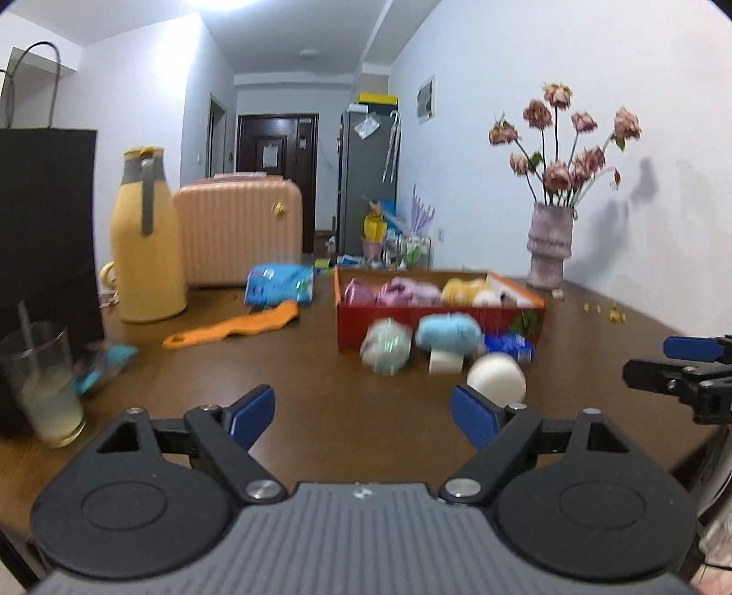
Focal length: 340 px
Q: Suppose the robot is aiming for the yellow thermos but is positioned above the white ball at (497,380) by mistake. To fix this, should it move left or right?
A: Left
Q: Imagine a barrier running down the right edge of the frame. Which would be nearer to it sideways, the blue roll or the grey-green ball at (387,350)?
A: The blue roll
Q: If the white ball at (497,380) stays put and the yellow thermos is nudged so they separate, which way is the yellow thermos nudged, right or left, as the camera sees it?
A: Left
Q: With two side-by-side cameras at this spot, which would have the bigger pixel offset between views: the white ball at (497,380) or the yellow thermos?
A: The white ball
